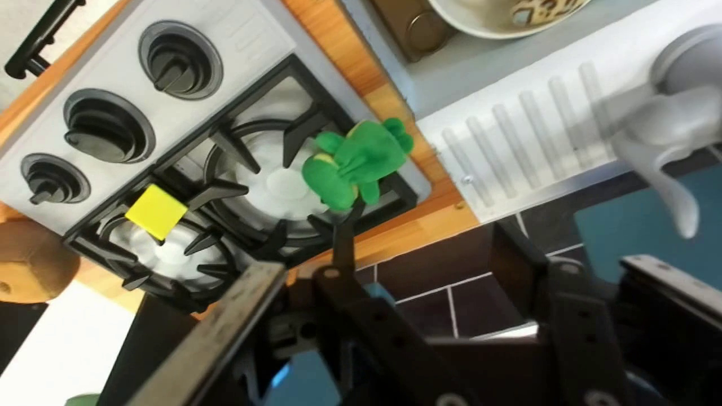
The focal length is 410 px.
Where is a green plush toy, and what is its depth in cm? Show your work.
Location: (361, 163)
Opposite edges: (304, 180), (410, 151)
Apparent span = sqrt((410 - 304)^2 + (180 - 151)^2) = 110 px
Actual span ≈ 6.9 cm
Depth = focal length * actual span / apparent span = 410 * 6.9 / 110 = 25.7 cm
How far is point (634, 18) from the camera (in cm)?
23.3
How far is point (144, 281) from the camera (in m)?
0.372
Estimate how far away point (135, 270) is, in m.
0.368
